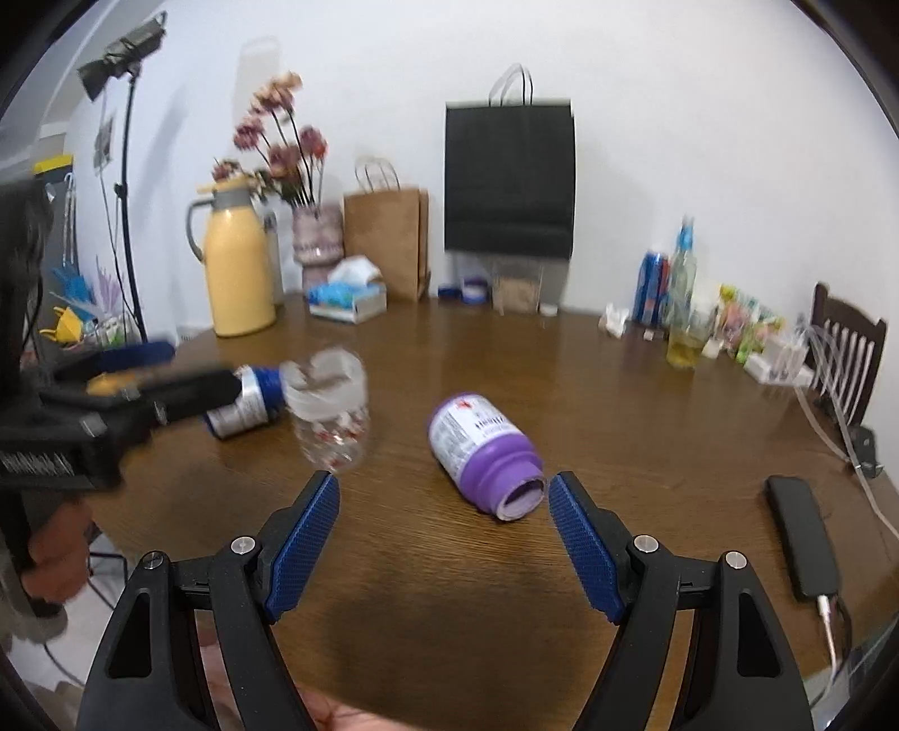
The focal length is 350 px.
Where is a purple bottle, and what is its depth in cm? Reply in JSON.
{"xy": [483, 450], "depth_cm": 22.9}
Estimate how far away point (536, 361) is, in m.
0.489
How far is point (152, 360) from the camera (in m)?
0.159
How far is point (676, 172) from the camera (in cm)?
53.1
